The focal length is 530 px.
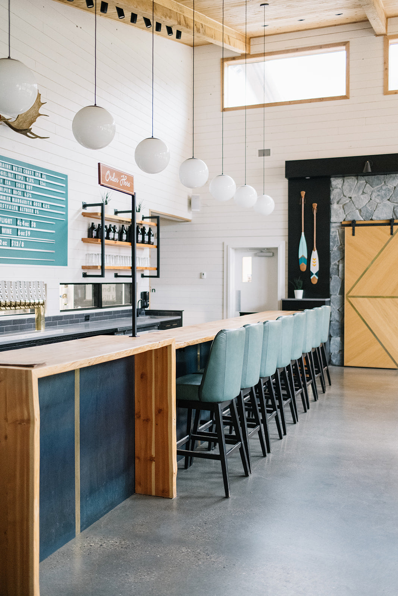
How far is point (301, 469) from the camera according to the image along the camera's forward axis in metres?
3.64

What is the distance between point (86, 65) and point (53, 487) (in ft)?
17.0

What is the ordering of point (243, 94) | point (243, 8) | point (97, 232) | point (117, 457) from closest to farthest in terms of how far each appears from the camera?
point (117, 457)
point (97, 232)
point (243, 8)
point (243, 94)

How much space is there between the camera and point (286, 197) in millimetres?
8719

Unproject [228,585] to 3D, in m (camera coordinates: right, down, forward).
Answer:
(0.13, 1.21, 2.21)

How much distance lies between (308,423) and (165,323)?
2.72m

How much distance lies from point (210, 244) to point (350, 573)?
23.9 ft

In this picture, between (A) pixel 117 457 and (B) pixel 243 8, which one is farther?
(B) pixel 243 8

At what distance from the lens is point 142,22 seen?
7.03 metres

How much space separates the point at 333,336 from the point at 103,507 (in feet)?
20.3

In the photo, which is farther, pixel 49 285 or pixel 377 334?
pixel 377 334

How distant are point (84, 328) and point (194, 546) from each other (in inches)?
130

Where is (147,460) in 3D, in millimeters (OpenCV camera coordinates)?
(-313, 997, 3232)

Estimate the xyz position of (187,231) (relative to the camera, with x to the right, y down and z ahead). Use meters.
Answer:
(-0.20, -1.19, 9.39)

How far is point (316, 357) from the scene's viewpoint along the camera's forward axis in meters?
7.80

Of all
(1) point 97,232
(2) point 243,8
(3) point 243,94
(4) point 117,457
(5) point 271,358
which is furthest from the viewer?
(3) point 243,94

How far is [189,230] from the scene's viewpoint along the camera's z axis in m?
9.38

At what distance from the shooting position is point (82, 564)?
2.38 m

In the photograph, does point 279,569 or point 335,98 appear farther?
point 335,98

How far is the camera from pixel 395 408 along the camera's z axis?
5434 millimetres

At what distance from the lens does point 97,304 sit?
6.61 meters

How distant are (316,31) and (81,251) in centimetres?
547

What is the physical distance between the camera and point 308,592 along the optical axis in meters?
2.15
